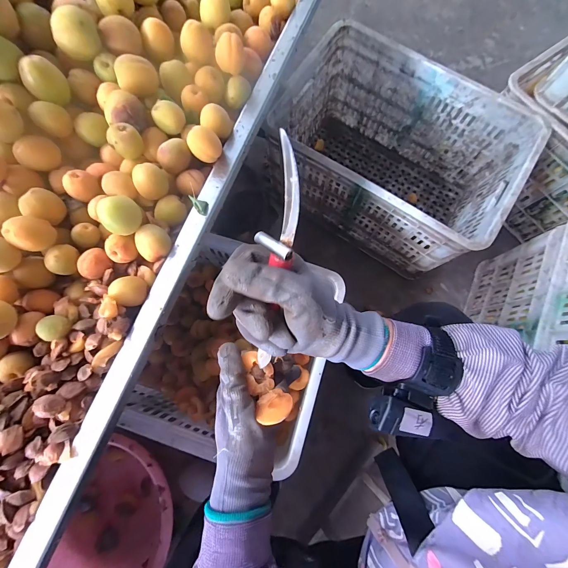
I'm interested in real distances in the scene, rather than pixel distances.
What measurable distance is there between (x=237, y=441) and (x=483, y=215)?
0.667m

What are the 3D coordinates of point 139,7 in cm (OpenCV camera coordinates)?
(-19.1, -36.4, 36.4)

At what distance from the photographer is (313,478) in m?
0.665

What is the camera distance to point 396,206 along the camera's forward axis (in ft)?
1.814

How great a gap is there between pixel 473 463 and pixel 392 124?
81.2cm

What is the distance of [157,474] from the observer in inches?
22.79

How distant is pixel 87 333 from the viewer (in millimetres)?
302

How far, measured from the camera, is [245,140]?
0.364 metres

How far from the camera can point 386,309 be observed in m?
0.876

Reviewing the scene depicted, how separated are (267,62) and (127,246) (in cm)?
32.2

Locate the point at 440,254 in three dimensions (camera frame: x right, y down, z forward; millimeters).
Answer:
(346, -66, 614)

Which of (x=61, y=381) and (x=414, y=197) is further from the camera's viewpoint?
(x=414, y=197)

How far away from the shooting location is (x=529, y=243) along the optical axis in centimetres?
64.6

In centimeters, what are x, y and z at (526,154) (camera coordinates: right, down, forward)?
(51.4, -27.3, 58.5)

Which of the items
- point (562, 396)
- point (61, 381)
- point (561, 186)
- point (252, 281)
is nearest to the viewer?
point (252, 281)

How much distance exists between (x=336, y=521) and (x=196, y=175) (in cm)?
75.5

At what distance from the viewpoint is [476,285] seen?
2.526 ft

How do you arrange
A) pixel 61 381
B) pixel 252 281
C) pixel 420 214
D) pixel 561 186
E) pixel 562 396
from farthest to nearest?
pixel 561 186, pixel 420 214, pixel 61 381, pixel 562 396, pixel 252 281

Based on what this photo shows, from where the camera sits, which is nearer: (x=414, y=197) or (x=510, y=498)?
(x=510, y=498)

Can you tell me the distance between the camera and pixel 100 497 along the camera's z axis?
66.1 centimetres

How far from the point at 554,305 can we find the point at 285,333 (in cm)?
55.8

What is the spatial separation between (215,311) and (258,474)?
0.164 m

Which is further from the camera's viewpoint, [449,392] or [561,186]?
[561,186]
